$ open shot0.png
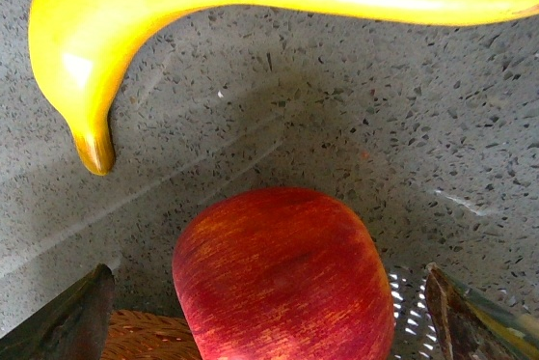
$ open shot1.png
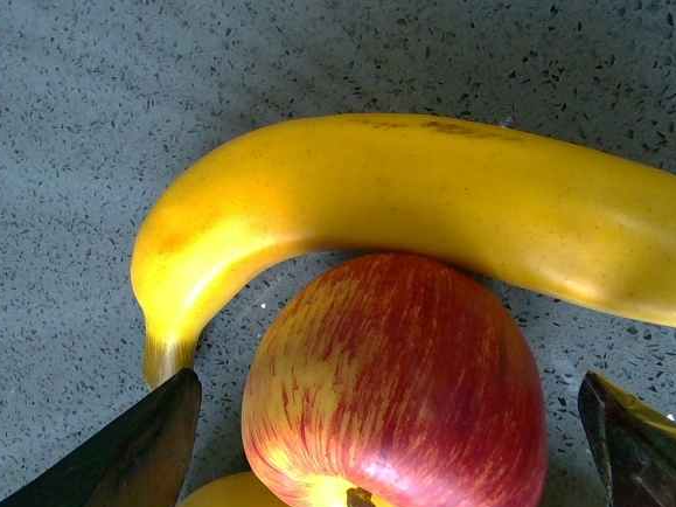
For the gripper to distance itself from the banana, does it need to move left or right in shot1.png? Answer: left
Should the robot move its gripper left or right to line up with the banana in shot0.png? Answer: left
